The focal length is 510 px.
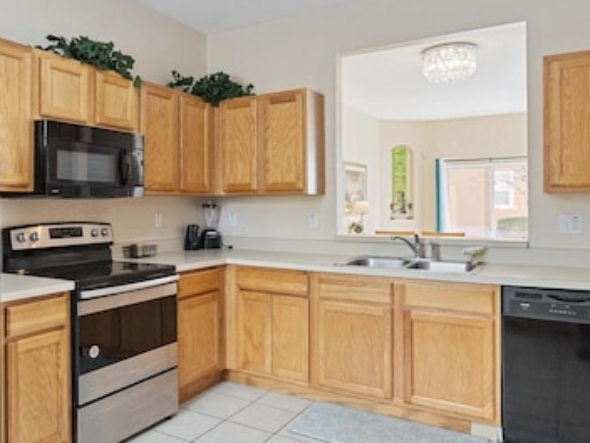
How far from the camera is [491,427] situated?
2907 mm

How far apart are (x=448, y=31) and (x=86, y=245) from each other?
9.16 ft

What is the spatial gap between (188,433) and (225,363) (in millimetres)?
796

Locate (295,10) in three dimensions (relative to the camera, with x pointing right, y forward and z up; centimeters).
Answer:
(-1, 401, 164)

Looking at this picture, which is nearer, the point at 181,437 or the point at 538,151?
the point at 181,437

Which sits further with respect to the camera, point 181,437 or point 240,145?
point 240,145

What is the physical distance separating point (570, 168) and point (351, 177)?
4832 mm

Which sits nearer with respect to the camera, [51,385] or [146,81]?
[51,385]

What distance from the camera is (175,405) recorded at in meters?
3.00

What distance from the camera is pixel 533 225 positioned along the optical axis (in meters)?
3.37

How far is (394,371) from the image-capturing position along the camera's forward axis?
123 inches

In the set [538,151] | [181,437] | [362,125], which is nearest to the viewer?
[181,437]

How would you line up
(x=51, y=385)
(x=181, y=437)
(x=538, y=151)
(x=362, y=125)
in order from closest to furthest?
(x=51, y=385), (x=181, y=437), (x=538, y=151), (x=362, y=125)

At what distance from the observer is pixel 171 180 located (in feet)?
11.8

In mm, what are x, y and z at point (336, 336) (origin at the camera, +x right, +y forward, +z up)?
(242, 3273, -718)

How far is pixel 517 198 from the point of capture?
9.02m

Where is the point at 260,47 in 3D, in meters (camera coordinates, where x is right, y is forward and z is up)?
(-0.30, 4.23, 1.43)

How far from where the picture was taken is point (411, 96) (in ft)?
23.5

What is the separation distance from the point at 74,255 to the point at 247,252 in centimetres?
137

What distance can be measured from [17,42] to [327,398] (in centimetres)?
284

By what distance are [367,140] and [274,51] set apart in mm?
4404

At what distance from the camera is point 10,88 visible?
2.43 meters

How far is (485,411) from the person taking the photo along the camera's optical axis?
9.49ft
